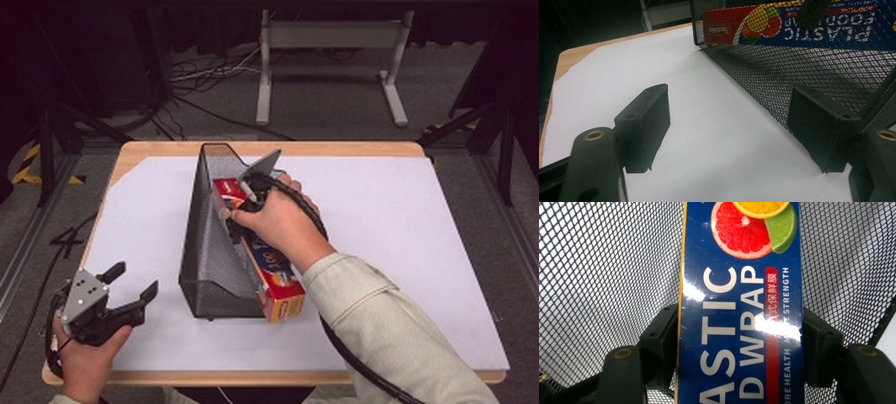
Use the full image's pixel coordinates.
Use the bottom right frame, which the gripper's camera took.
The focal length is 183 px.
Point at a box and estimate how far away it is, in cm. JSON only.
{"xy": [741, 306], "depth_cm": 8.0}
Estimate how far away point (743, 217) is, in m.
0.08
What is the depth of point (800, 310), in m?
0.08
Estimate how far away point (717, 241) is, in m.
0.08
